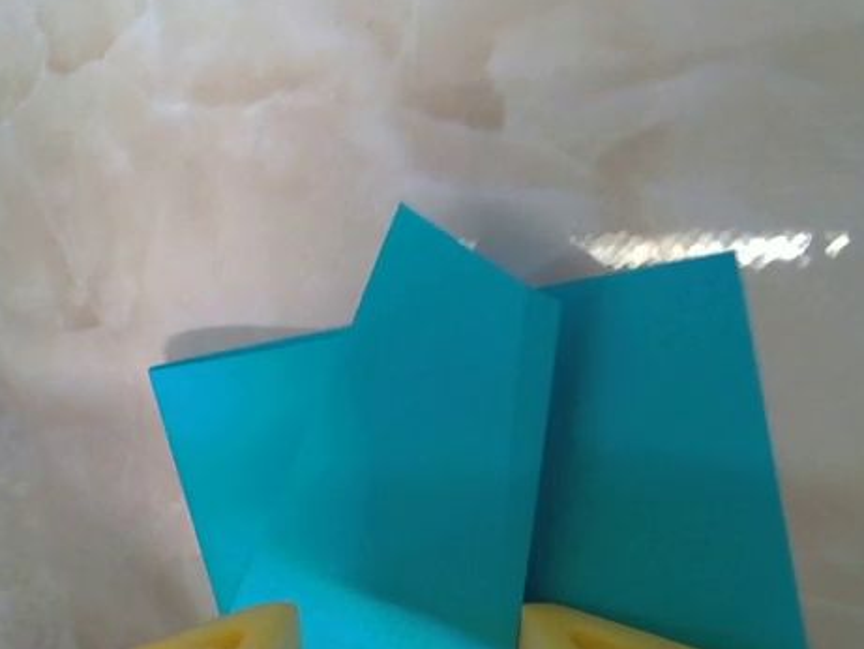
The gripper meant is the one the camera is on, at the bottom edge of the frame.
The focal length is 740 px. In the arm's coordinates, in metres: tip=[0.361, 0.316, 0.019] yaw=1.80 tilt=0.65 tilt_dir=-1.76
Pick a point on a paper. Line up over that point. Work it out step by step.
Paper: pixel (443, 445)
Going straight down, the gripper lands at: (436, 616)
Gap right in the image ≈ 0.002 m
Gap up in the image ≈ 0.024 m
Image right, in the arm's axes = (cos(yaw), sin(yaw)) = (cos(1.80), sin(1.80)) = (-0.227, 0.974)
Image up, in the arm's axes = (-sin(yaw), cos(yaw)) = (-0.974, -0.227)
Move = gap right · image right + gap up · image up = 0.002 · (-0.227, 0.974) + 0.024 · (-0.974, -0.227) = (-0.024, -0.004) m
New position = tip + move = (0.361, 0.316) + (-0.024, -0.004) = (0.337, 0.312) m
Distance to move = √((-0.024)² + (-0.004)²) = 0.024 m
Lined up before the move (within 0.02 m)? 0.024 ≥ 0.02, so no
